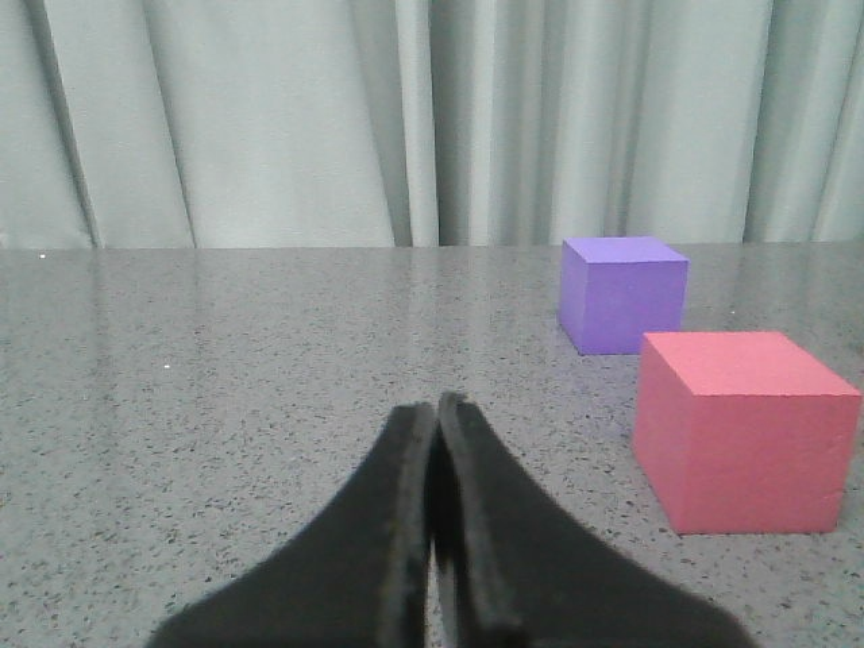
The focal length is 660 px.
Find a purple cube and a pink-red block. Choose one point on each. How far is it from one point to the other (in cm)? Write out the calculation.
Purple cube: pixel (623, 284), depth ≈ 39.4 cm
Pink-red block: pixel (745, 432), depth ≈ 23.8 cm
Gap in the image plane ≈ 5.5 cm
Depth gap = 39.4 − 23.8 = 15.6 cm
Total distance = √(gap in the image plane² + depth gap²) = √(5.5² + 15.6²) = 16.5 cm
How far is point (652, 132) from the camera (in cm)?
66.4
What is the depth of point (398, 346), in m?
0.423
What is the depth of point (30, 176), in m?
0.622
